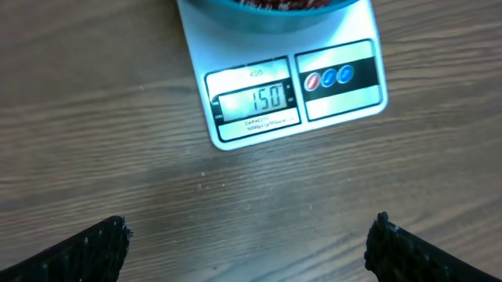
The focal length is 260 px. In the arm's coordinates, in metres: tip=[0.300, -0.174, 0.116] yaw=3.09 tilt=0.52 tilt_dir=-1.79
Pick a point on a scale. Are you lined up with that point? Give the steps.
Scale: at (288, 83)
Where the gripper would land: (236, 188)
Error right in the image ≈ 0.039 m
Error up in the image ≈ 0.086 m
Image right, in the arm's axes = (cos(yaw), sin(yaw)) = (cos(3.09), sin(3.09)) = (-0.999, 0.052)
Image up, in the arm's axes = (-sin(yaw), cos(yaw)) = (-0.052, -0.999)
Move = error right · image right + error up · image up = 0.039 · (-0.999, 0.052) + 0.086 · (-0.052, -0.999) = (-0.043, -0.084) m
Target = tip + move = (0.300, -0.174) + (-0.043, -0.084) = (0.257, -0.258) m
Length of the move = √((-0.043)² + (-0.084)²) = 0.094 m
Lined up (within 0.02 m)? 0.094 ≥ 0.02, so no
